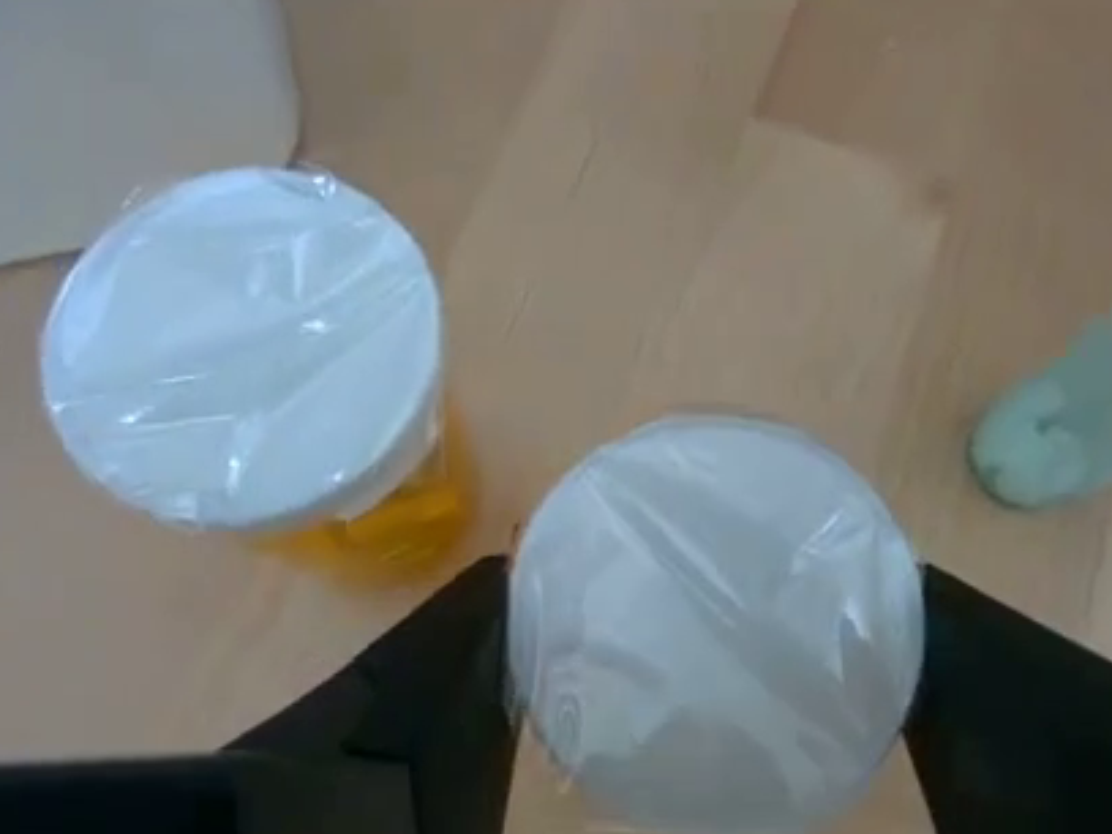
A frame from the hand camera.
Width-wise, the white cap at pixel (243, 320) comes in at 4.5cm.
